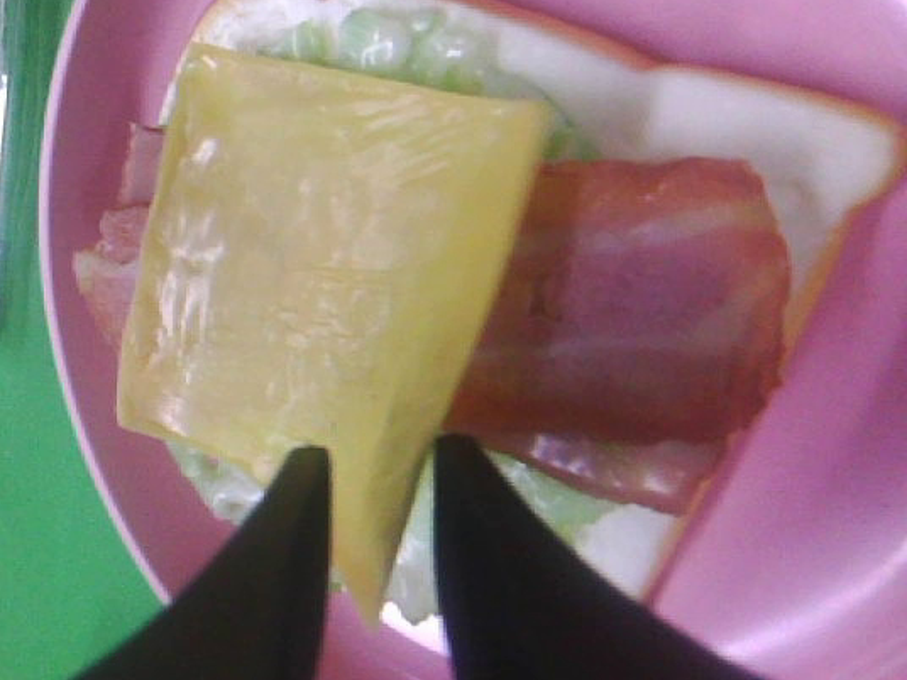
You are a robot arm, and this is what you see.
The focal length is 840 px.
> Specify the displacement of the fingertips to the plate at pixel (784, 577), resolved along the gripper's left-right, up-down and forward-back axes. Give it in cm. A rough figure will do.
I'd say 7 centimeters to the right, 3 centimeters down and 2 centimeters forward.
